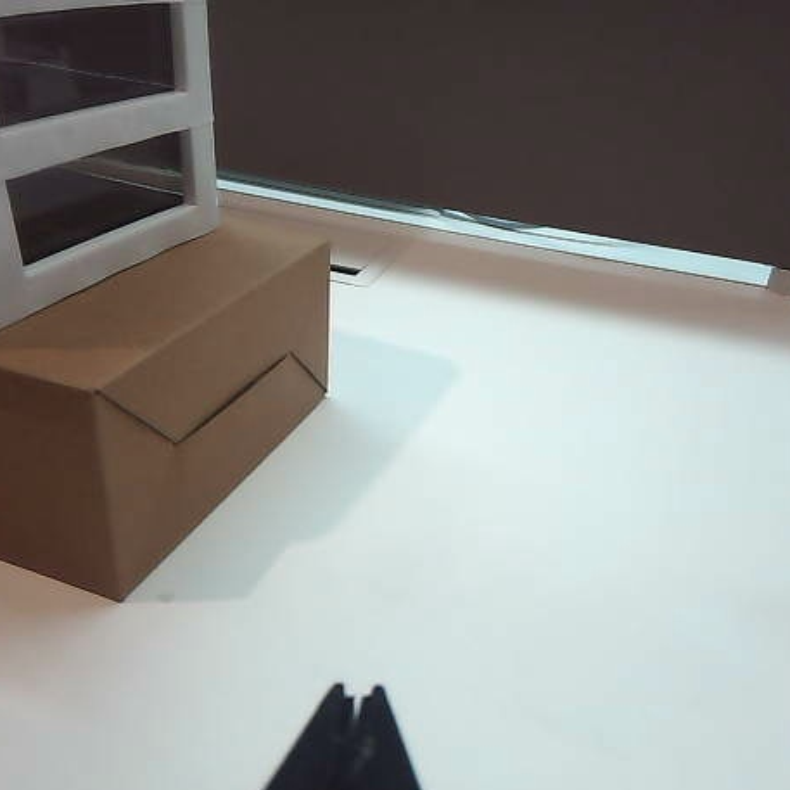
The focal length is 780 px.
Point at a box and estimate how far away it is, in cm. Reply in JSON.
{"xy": [64, 445], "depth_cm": 26.6}
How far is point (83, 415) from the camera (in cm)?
25.6
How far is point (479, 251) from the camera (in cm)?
65.6
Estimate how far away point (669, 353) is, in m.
0.522
